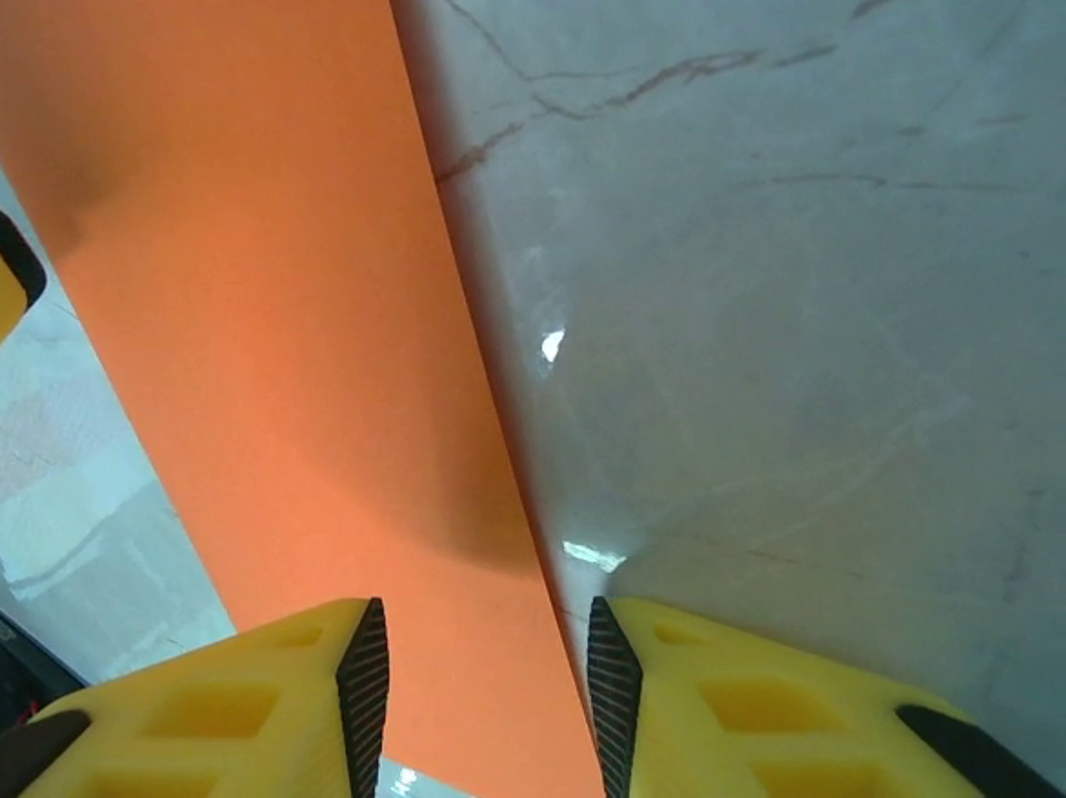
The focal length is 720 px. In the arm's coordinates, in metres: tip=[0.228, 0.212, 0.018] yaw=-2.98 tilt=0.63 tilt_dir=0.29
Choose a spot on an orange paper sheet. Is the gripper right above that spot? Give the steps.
Orange paper sheet: pixel (190, 99)
Going straight down, the gripper lands at: (527, 586)
Error right in the picture ≈ -0.053 m
Error up in the picture ≈ 0.060 m
Picture right, in the arm's axes = (cos(yaw), sin(yaw)) = (cos(-2.98), sin(-2.98)) = (-0.987, -0.161)
Picture up, in the arm's axes = (-sin(yaw), cos(yaw)) = (0.161, -0.987)
Move = error right × picture right + error up × picture up = -0.053 × (-0.987, -0.161) + 0.060 × (0.161, -0.987) = (0.062, -0.051) m
Goal = tip + move = (0.228, 0.212) + (0.062, -0.051) = (0.290, 0.161) m
Length of the move = √(0.062² + (-0.051)²) = 0.080 m
Lined up (within 0.02 m)? 0.080 ≥ 0.02, so no
